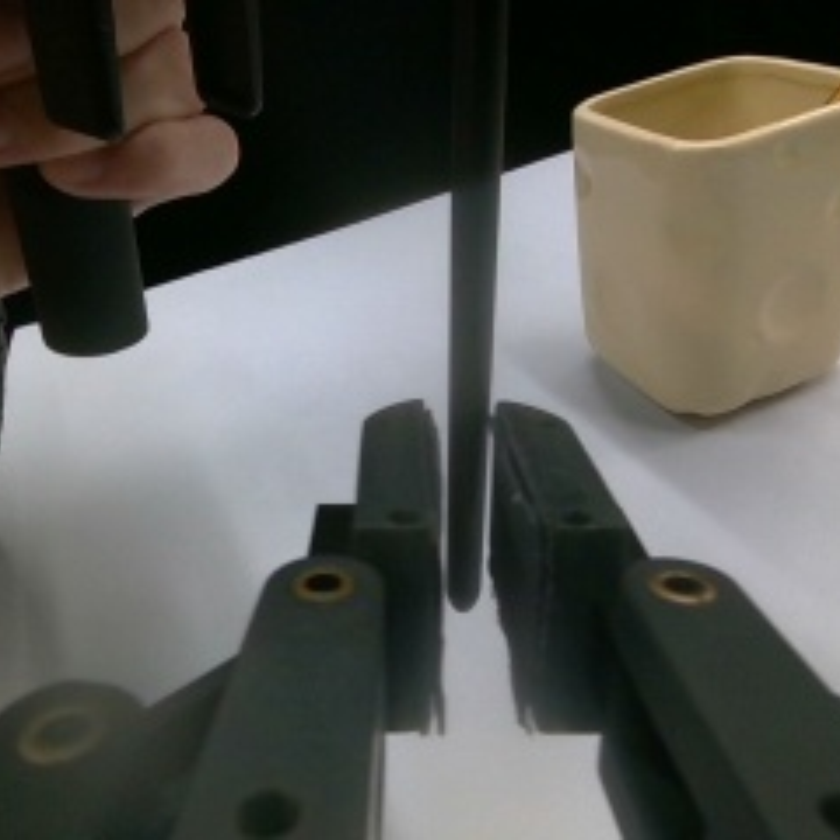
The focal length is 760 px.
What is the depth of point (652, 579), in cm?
7.0
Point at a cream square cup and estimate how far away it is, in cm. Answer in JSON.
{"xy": [726, 166], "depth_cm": 23.0}
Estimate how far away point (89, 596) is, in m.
0.283
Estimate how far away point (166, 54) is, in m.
0.148
